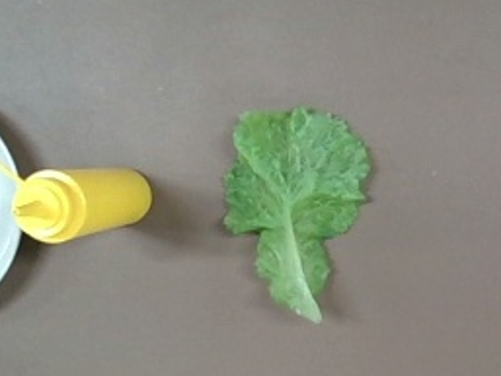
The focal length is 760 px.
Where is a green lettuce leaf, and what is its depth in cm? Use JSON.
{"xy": [295, 180], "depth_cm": 59.9}
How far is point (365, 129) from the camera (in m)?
0.611
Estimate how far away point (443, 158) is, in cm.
60.9
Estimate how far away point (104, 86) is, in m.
0.619
